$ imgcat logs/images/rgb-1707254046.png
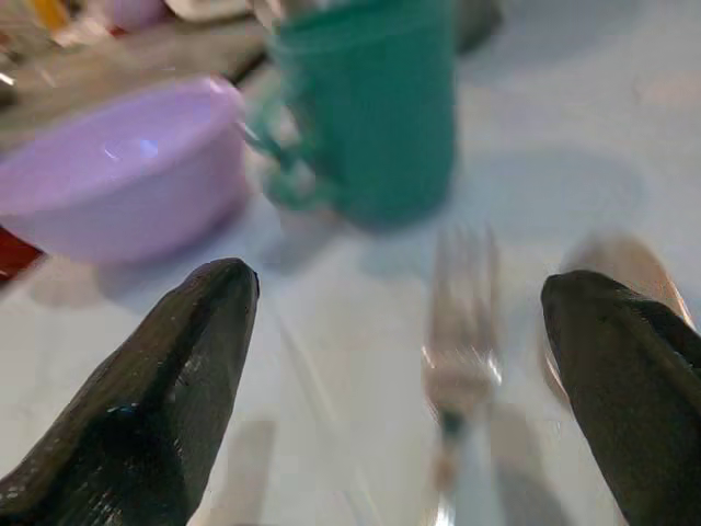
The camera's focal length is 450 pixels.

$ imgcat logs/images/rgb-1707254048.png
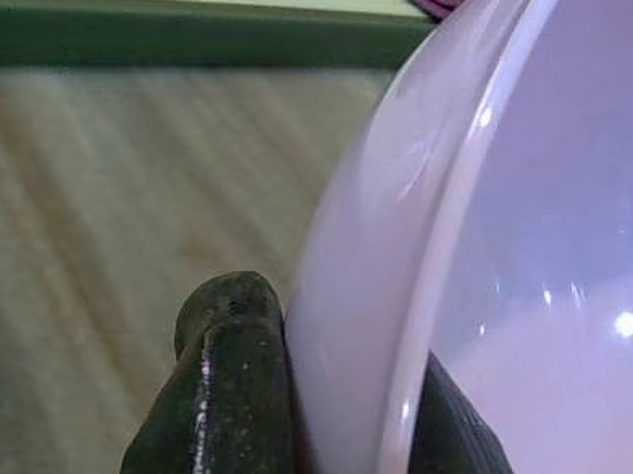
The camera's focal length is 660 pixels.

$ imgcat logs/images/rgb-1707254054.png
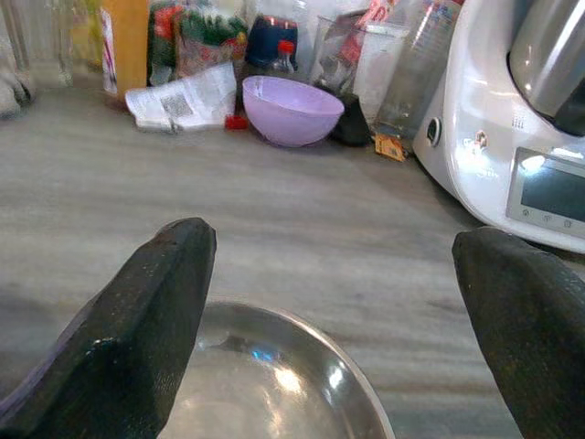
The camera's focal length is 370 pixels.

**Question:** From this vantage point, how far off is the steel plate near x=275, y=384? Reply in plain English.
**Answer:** The depth is 20 cm.

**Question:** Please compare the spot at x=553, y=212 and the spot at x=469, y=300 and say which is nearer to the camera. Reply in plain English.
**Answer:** Pretty sure it's the spot at x=469, y=300.

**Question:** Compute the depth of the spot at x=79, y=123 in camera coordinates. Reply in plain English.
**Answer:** Its depth is about 43 cm.

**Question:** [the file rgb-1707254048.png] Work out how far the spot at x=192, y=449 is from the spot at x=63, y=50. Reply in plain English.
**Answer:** I get 20 cm.

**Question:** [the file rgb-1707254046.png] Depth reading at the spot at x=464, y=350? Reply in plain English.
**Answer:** Estimated at 16 cm.

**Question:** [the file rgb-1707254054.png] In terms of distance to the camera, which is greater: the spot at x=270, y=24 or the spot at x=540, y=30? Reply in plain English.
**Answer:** The spot at x=270, y=24 is farther.

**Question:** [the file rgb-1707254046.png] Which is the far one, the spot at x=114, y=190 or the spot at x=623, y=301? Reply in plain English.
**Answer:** The spot at x=114, y=190 sits farther back.

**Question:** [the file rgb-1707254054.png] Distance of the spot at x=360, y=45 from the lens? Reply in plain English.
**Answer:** It's about 57 cm away.

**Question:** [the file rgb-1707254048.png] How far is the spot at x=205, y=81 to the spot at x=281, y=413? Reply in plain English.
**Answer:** Approximately 21 cm.

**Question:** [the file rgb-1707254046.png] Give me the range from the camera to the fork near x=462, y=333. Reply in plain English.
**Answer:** 17 cm.

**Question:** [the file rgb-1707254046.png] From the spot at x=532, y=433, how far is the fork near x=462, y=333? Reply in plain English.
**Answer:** Looks like 4 cm.

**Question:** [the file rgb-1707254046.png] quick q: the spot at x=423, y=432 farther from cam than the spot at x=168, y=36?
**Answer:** no

